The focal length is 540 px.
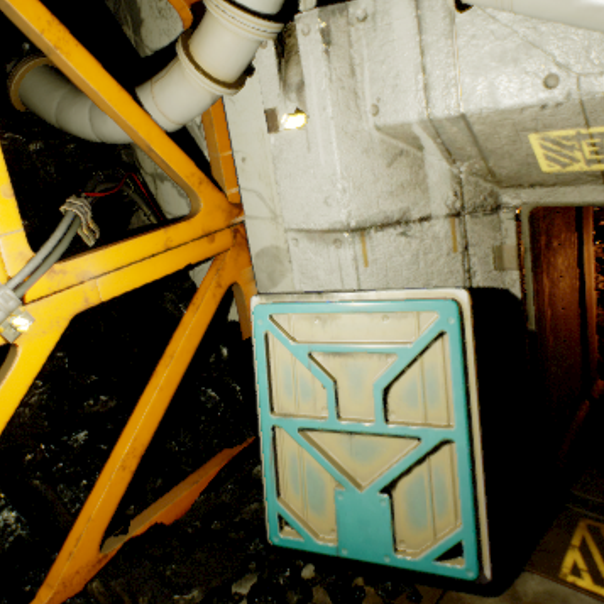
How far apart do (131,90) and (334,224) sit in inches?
83.5

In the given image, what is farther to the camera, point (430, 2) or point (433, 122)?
point (433, 122)

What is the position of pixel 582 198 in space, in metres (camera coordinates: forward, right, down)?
(3.68, 1.81, -0.69)

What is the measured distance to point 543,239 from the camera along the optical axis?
4361 millimetres

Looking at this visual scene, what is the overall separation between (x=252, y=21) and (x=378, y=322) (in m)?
2.30

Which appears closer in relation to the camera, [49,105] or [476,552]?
[476,552]

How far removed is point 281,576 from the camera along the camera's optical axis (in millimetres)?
4361

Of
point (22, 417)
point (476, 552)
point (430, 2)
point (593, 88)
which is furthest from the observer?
point (22, 417)

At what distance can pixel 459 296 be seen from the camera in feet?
12.5

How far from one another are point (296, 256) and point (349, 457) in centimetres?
159

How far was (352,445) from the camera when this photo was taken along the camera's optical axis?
165 inches

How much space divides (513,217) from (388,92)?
128 centimetres

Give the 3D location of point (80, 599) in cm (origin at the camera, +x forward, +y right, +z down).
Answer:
(426, -172, 225)

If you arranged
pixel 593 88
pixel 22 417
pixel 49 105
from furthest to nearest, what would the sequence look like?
pixel 22 417
pixel 49 105
pixel 593 88

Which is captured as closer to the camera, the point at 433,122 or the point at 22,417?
the point at 433,122

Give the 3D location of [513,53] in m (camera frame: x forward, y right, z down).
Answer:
(3.07, 1.19, -1.42)

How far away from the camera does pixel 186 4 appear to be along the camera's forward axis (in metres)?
4.42

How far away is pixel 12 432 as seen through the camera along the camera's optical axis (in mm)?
5060

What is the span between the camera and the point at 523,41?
302 cm

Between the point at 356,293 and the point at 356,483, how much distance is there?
1.38 m

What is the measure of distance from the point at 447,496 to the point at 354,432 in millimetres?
729

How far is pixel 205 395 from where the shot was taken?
228 inches

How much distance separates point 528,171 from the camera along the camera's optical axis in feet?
12.1
